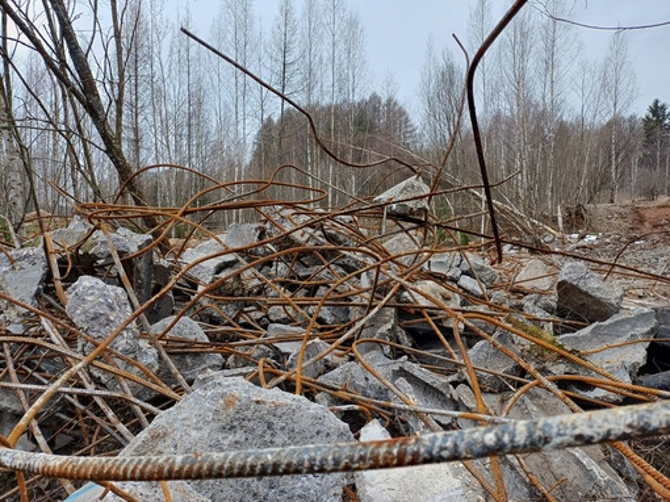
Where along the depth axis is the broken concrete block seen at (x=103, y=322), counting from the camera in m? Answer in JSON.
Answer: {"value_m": 1.41}
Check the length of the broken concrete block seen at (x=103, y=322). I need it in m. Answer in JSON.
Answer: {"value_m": 0.36}
